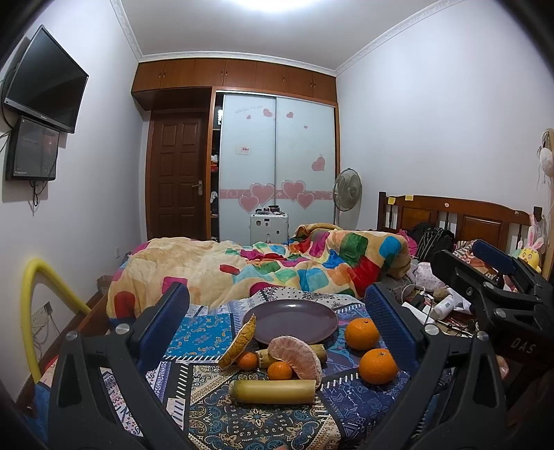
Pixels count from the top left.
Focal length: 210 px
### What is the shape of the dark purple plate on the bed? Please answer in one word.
Round

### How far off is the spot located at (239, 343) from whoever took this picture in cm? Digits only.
29

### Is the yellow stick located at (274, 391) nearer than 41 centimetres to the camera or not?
yes

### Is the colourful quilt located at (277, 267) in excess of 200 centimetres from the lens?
no

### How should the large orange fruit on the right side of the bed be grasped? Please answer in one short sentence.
Grasp it gently around its sides so that it is neither crushed nor allowed to roll away.

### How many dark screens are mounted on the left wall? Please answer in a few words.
Two dark screens

